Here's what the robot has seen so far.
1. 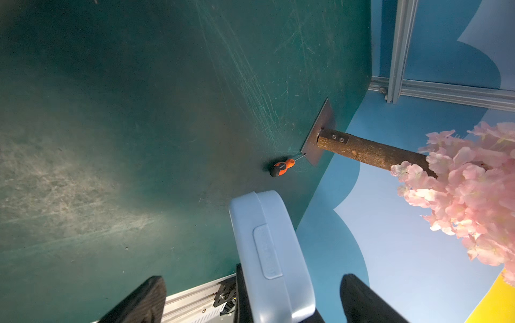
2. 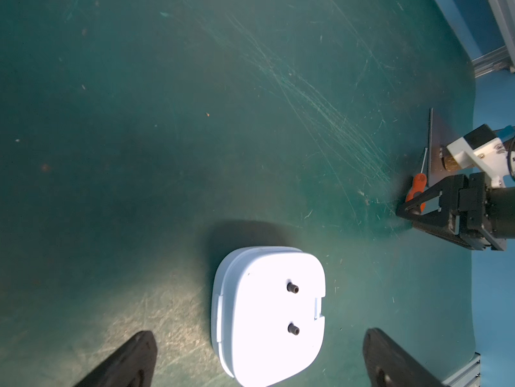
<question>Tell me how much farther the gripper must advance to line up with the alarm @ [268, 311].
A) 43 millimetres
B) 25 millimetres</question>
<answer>A</answer>
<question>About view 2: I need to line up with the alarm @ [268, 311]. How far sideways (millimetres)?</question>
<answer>Right by 5 millimetres.</answer>
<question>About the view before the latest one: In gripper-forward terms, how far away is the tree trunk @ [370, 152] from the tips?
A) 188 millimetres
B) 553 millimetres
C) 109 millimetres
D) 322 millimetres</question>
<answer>D</answer>
